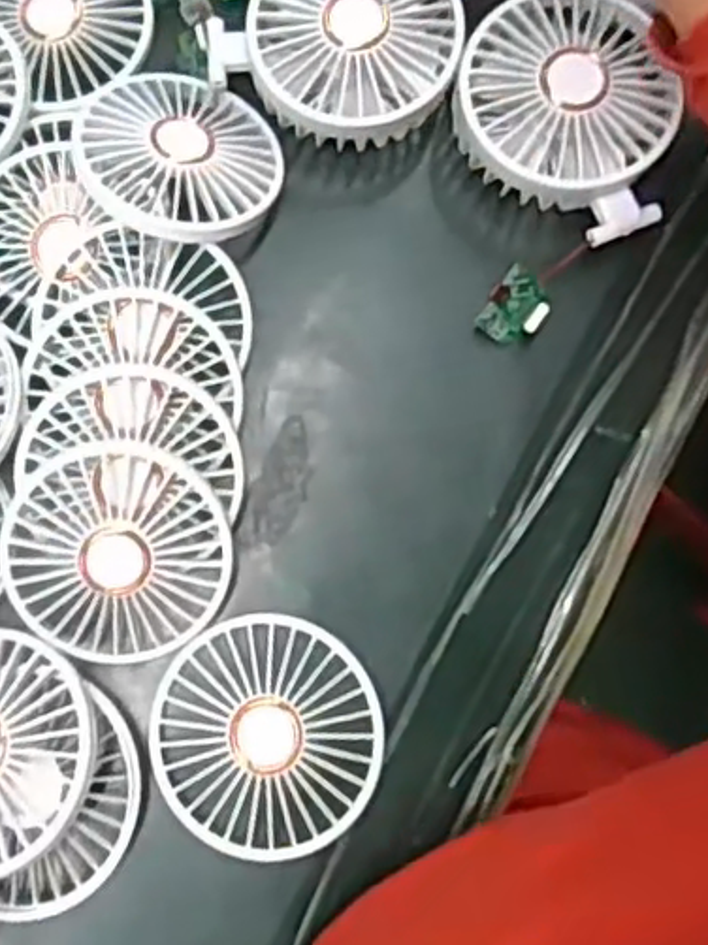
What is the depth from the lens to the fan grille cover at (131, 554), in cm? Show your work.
Edge pixels: (0, 554), (234, 554)
Physical span across the view ≈ 9.1 cm
Span in pixels = 234 − 0 = 234 px
Focal length ≈ 1080 px
Depth = focal length × physical span ÷ span in pixels = 1080 × 9.1 ÷ 234 = 42.0 cm
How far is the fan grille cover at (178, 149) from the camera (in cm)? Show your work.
Edge pixels: (73, 159), (284, 159)
Physical span across the view ≈ 8.7 cm
Span in pixels = 284 − 73 = 211 px
Depth = focal length × physical span ÷ span in pixels = 1080 × 8.7 ÷ 211 = 44.5 cm
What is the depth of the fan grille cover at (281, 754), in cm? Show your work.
Edge pixels: (265, 613), (265, 864)
Physical span across the view ≈ 9.7 cm
Span in pixels = 864 − 613 = 251 px
Depth = focal length × physical span ÷ span in pixels = 1080 × 9.7 ÷ 251 = 41.7 cm
